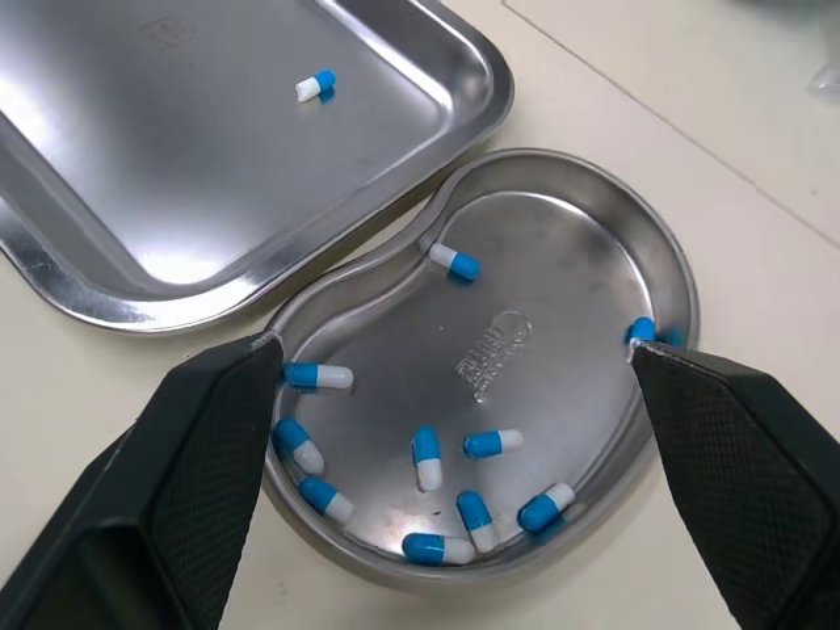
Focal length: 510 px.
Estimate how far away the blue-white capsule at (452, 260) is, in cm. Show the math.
Actual span ≈ 2.1 cm
Edges: (430, 249), (478, 273)
Span in pixels = √((478 − 430)² + (273 − 249)²) = 54 px
Depth = focal length × actual span ÷ span in pixels = 510 × 2.1 ÷ 54 = 19.8 cm
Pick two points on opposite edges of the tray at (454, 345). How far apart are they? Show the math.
Actual span ≈ 11.3 cm
Edges: (378, 248), (595, 526)
Span in pixels = √((595 − 378)² + (526 − 248)²) = 353 px
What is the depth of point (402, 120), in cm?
24.1
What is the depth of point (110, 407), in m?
0.160
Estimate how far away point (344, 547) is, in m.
0.137
